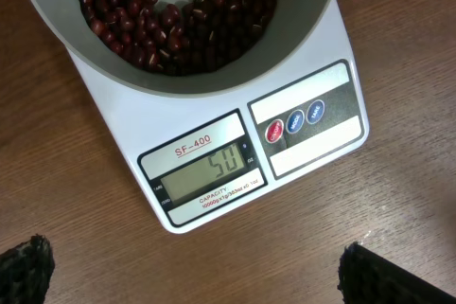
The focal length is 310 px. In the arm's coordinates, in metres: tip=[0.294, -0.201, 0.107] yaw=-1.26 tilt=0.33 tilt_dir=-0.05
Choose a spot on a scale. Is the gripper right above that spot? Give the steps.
Scale: pixel (215, 149)
Going straight down, the gripper lands at: (181, 181)
Gap right in the picture ≈ 0.020 m
Gap up in the picture ≈ 0.021 m
Picture right, in the arm's axes = (cos(yaw), sin(yaw)) = (cos(-1.26), sin(-1.26)) = (0.306, -0.952)
Picture up, in the arm's axes = (-sin(yaw), cos(yaw)) = (0.952, 0.306)
Move = gap right * picture right + gap up * picture up = 0.020 * (0.306, -0.952) + 0.021 * (0.952, 0.306) = (0.026, -0.013) m
Target = tip + move = (0.294, -0.201) + (0.026, -0.013) = (0.320, -0.214) m
Length of the move = sqrt(0.026^2 + (-0.013)^2) = 0.029 m
Lined up (within 0.02 m)? 0.029 >= 0.02, so no
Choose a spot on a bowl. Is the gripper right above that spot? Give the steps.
Bowl: pixel (309, 4)
Going straight down, the gripper lands at: (181, 181)
Gap right in the picture ≈ 0.055 m
Gap up in the picture ≈ 0.093 m
Picture right, in the arm's axes = (cos(yaw), sin(yaw)) = (cos(-1.26), sin(-1.26)) = (0.306, -0.952)
Picture up, in the arm's axes = (-sin(yaw), cos(yaw)) = (0.952, 0.306)
Move = gap right * picture right + gap up * picture up = 0.055 * (0.306, -0.952) + 0.093 * (0.952, 0.306) = (0.105, -0.024) m
Target = tip + move = (0.294, -0.201) + (0.105, -0.024) = (0.399, -0.225) m
Length of the move = sqrt(0.105^2 + (-0.024)^2) = 0.108 m
Lined up (within 0.02 m)? 0.108 >= 0.02, so no
